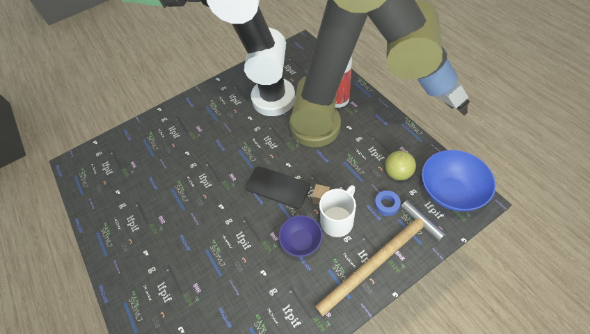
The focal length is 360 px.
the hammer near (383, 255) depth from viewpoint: 768 millimeters
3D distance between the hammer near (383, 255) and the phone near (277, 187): 300 millimeters
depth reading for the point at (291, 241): 824 millimeters
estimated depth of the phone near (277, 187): 899 millimeters
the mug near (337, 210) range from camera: 857 millimeters
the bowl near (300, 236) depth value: 830 millimeters
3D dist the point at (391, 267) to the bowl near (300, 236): 211 millimeters
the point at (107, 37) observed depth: 2519 millimeters
